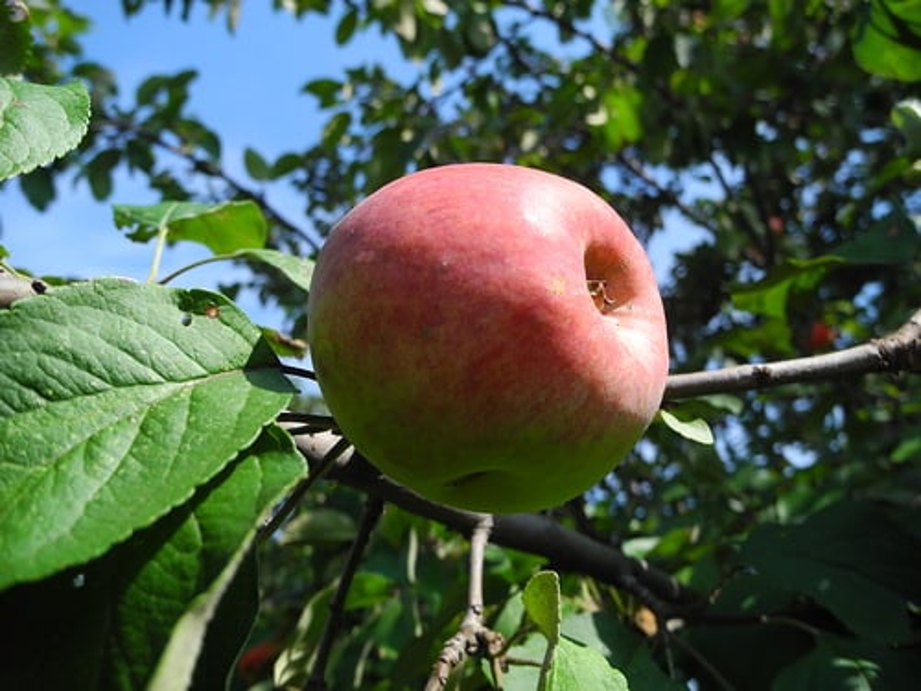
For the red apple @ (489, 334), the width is 3 inches.
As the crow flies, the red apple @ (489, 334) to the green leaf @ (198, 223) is 6 inches.
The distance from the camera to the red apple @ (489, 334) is 10 inches.
